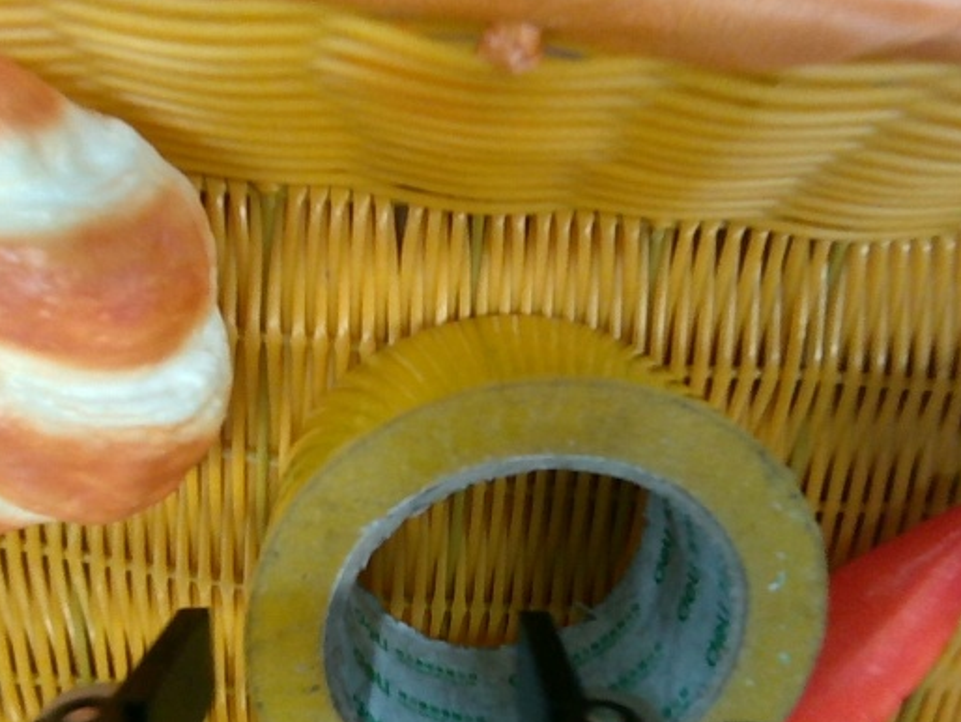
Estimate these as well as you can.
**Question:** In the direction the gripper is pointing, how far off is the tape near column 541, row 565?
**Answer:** Counting only the direction the gripper points, the tape near column 541, row 565 is ahead of the jaw tips by 2.9 cm.

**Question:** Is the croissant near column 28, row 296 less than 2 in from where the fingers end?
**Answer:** no

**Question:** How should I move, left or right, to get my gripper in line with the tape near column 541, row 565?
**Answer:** Relative to my fingers, the tape near column 541, row 565 is on my right.

